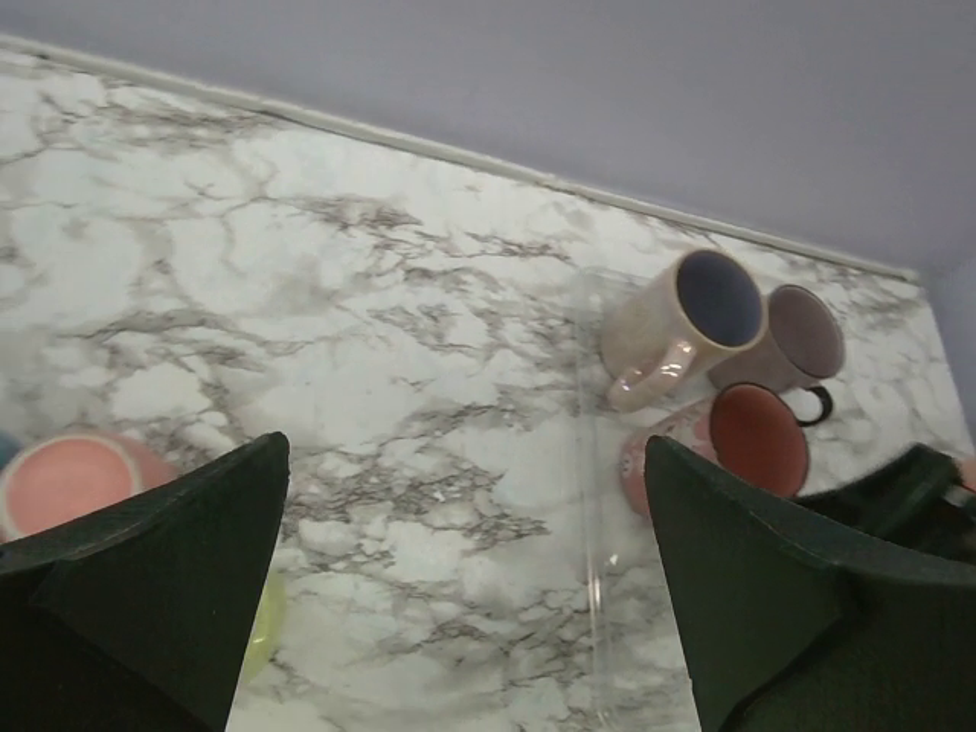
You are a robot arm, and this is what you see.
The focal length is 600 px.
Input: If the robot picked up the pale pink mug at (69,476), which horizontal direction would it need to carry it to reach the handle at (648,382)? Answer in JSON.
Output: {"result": "right"}
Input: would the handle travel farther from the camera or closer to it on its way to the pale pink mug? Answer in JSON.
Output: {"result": "closer"}
